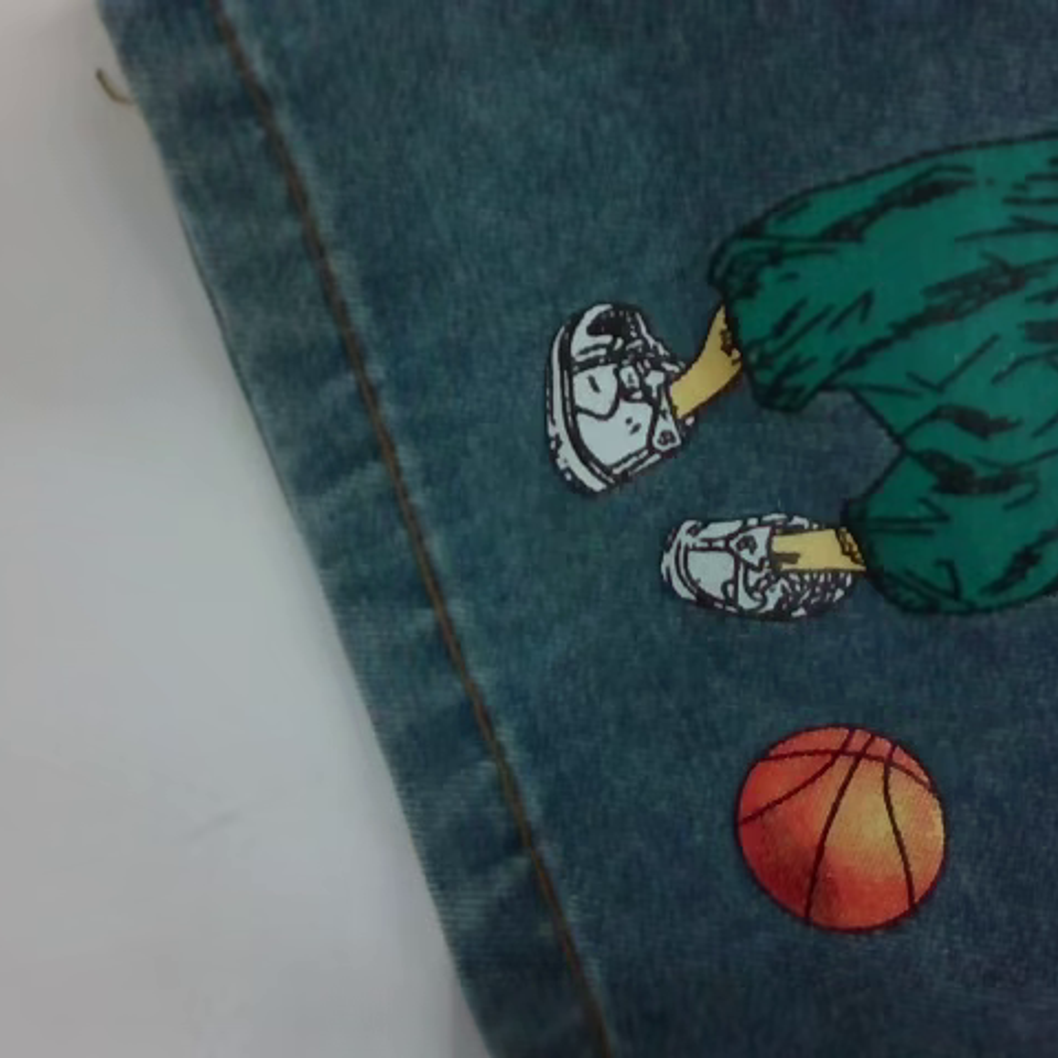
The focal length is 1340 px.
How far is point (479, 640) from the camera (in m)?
0.189
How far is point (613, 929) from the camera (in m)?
0.188
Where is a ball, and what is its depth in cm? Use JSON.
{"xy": [840, 825], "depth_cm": 18.5}
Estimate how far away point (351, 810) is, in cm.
19.6
